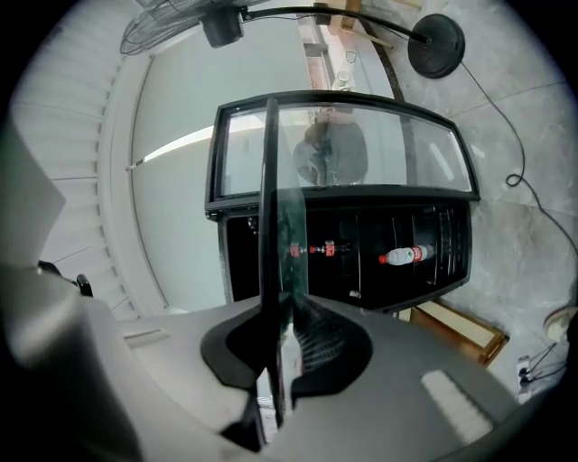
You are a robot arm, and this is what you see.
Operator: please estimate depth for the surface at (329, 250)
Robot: roughly 49.6 centimetres
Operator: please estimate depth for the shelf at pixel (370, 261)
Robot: roughly 62.3 centimetres
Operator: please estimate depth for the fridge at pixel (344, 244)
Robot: roughly 50.2 centimetres
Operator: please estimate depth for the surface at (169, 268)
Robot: roughly 113.3 centimetres
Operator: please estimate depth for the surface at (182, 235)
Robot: roughly 103.6 centimetres
